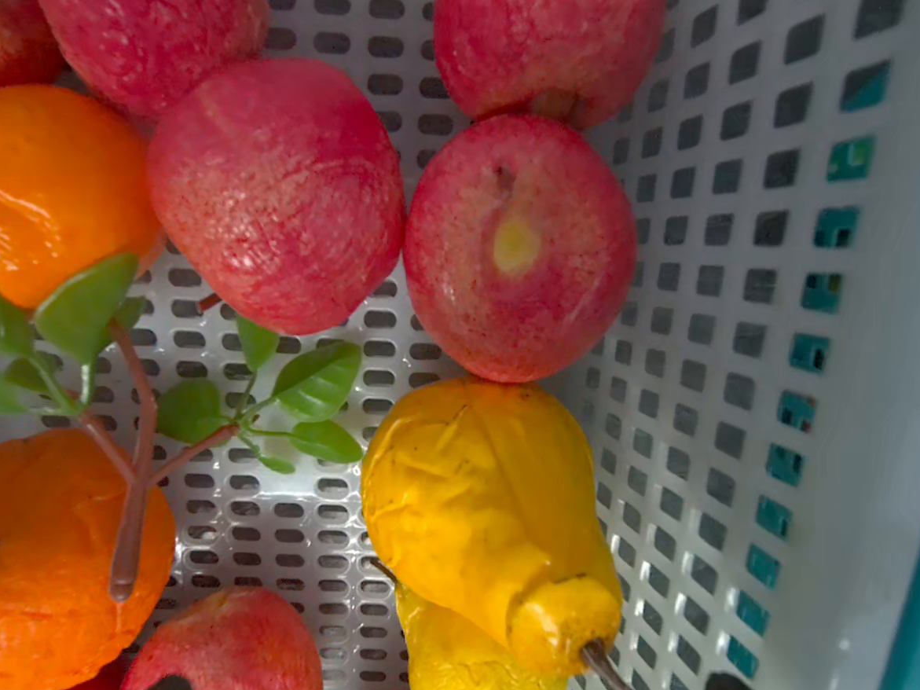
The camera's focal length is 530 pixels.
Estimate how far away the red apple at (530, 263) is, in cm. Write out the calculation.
Real size ≈ 5.6 cm
Opposite edges: (437, 156), (597, 339)
Size in the image = √((597 − 437)² + (339 − 156)²) = 243 px
Distance = focal length × real size ÷ size in the image = 530 × 5.6 ÷ 243 = 12.2 cm
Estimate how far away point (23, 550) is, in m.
0.130
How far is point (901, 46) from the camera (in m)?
0.082
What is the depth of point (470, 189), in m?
0.119
